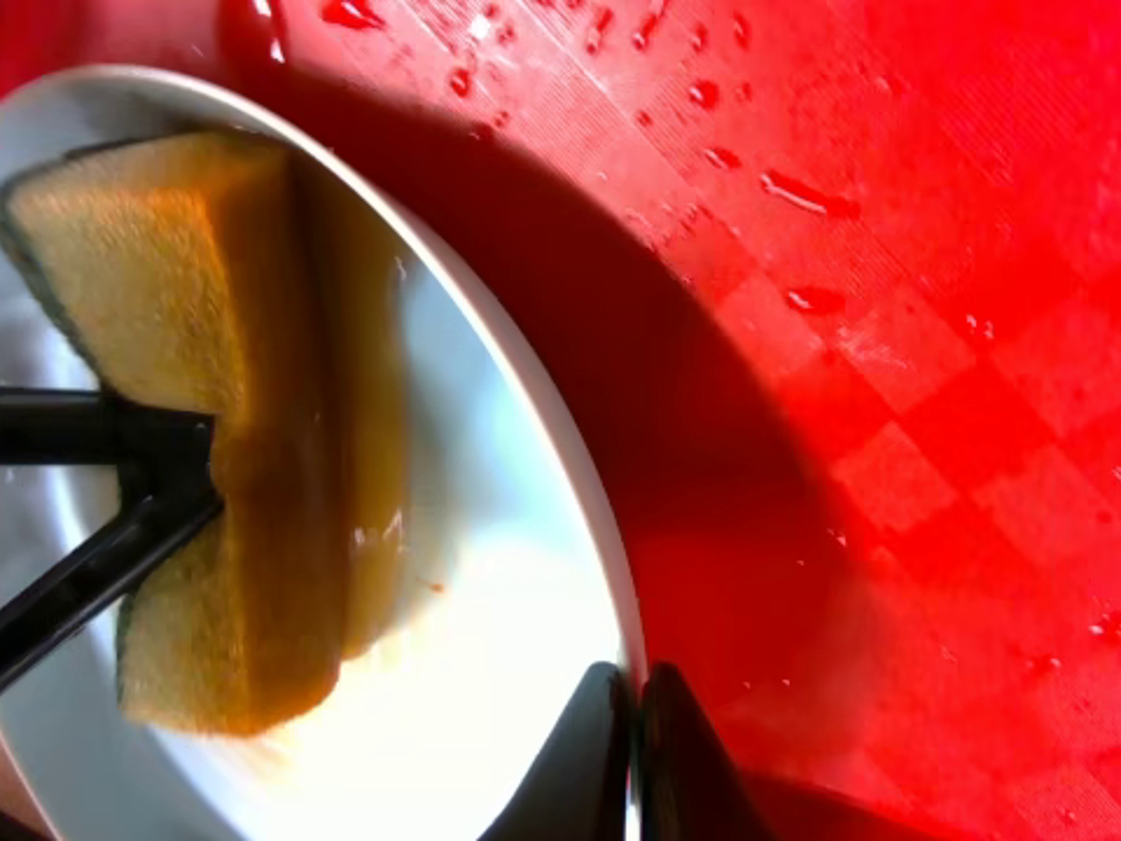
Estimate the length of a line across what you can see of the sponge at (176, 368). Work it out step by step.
Real size ≈ 9.7 cm
Endpoints: (134, 143), (246, 735)
Apparent size = √((246 - 134)² + (735 - 143)²) = 603 px
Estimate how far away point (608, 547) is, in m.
0.101
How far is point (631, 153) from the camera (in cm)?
9.8
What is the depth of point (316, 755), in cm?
16.3
